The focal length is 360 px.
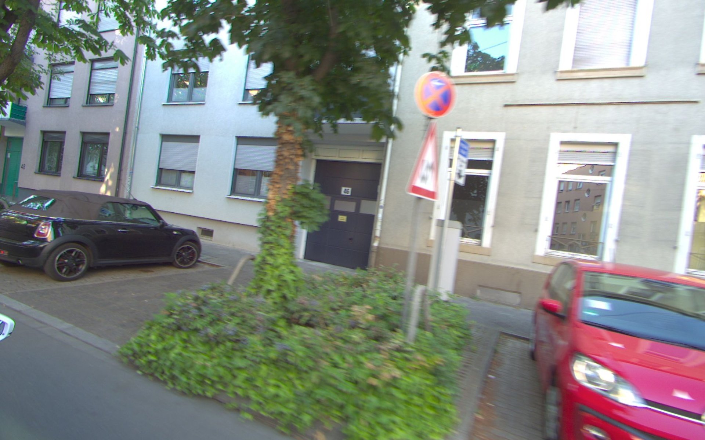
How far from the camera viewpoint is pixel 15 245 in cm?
566

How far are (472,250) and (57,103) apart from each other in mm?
20170

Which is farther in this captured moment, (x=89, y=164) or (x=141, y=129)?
(x=89, y=164)

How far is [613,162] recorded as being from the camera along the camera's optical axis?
25.1 ft

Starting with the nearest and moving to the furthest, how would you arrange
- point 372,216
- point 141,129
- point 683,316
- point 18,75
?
point 683,316
point 18,75
point 372,216
point 141,129

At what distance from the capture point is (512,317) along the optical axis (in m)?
7.07

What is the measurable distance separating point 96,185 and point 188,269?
387 inches

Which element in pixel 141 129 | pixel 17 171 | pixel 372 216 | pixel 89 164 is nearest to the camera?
pixel 372 216

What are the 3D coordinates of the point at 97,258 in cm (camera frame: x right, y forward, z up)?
(-450, 634, -48)

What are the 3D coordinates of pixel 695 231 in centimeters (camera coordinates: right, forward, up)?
(666, 707, -4)

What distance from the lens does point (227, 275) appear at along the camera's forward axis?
770 centimetres

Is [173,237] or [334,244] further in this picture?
[334,244]

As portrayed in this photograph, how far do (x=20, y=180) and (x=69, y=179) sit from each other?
13.8 ft

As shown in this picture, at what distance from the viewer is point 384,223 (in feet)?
31.5

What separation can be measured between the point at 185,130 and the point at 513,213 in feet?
36.2

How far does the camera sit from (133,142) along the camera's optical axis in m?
14.0

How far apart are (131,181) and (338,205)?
8.62 m

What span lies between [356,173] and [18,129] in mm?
18733

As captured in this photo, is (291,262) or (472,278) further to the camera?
(472,278)

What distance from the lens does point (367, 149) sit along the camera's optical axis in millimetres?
10427

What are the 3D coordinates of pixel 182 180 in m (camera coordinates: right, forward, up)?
(-6.21, 13.13, 1.70)

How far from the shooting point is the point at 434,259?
6.30 m

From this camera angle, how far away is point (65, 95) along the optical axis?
16.5 meters
